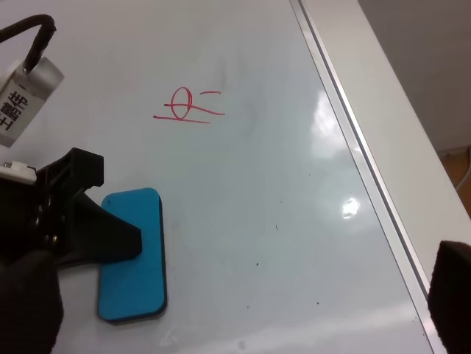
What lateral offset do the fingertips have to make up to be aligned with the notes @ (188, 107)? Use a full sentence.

The sideways correction needed to align the end effector with the notes @ (188, 107) is 44 millimetres to the left.

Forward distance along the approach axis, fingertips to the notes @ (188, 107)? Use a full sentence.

The approach depth from the fingertips to the notes @ (188, 107) is about 379 millimetres.

